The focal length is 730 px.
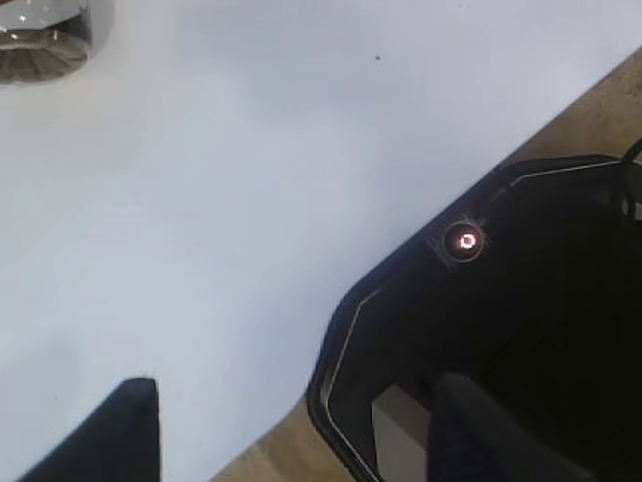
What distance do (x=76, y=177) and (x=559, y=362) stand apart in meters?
0.475

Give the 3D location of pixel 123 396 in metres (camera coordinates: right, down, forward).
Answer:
(-0.029, 0.023, 0.108)

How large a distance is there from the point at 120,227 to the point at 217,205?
1.69 inches

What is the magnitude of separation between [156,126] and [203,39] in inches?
1.73

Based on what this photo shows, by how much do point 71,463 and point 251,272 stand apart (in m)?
0.229

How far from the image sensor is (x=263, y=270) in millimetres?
317

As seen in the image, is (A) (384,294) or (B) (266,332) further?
(A) (384,294)

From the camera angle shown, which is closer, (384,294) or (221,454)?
(221,454)

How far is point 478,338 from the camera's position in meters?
0.777

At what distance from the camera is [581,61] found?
33.2 cm

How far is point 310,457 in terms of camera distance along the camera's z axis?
3.496 feet

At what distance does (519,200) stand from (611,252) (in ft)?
0.712

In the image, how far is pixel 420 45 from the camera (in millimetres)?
327

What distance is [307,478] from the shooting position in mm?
1066

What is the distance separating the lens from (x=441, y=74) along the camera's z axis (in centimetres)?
32.7

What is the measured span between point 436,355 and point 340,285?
1.691 ft

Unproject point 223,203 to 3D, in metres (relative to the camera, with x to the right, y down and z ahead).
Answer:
(-0.043, -0.016, 0.317)

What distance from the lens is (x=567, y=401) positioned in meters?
0.600

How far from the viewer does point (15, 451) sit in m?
0.306

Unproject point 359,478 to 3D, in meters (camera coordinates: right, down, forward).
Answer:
(0.049, 0.306, 0.950)

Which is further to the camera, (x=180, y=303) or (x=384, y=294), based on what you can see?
(x=384, y=294)
